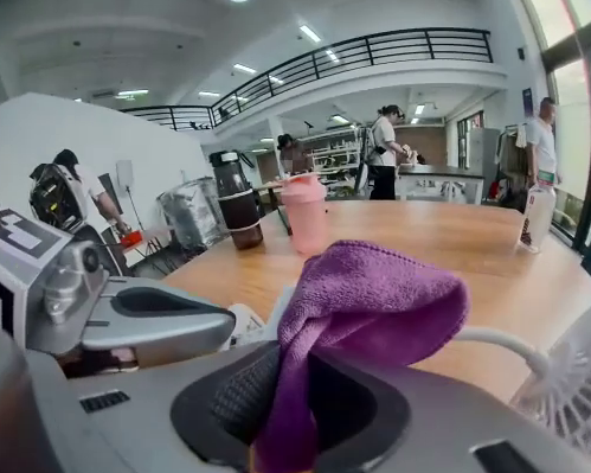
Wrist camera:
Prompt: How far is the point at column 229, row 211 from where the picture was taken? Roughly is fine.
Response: Around 17in.

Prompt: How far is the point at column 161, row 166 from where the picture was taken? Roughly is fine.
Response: Around 108in.

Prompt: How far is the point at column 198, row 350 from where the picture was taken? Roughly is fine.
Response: Around 4in.

